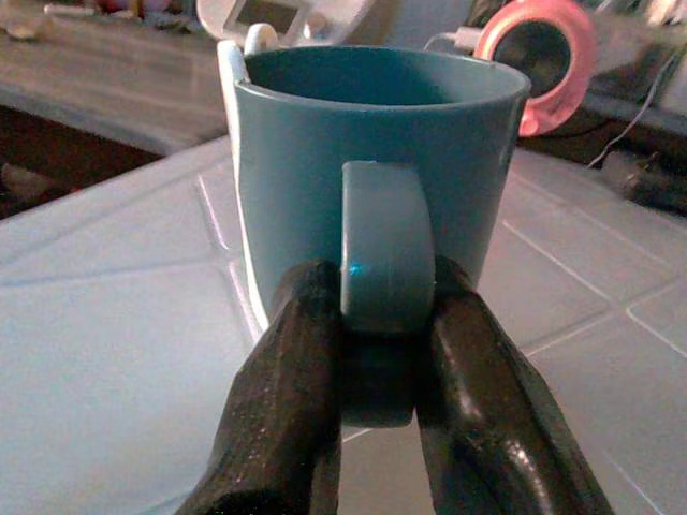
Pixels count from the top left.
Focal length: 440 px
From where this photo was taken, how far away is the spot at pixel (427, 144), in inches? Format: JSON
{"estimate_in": 3.5}

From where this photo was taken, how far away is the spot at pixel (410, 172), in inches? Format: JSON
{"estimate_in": 3.4}

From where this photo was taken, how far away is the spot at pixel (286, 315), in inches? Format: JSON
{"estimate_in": 2.7}

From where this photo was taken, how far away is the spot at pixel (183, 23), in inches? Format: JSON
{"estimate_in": 33.9}

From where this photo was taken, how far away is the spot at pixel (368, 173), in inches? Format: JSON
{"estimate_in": 3.3}

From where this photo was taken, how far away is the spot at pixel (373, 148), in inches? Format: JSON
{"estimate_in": 3.4}

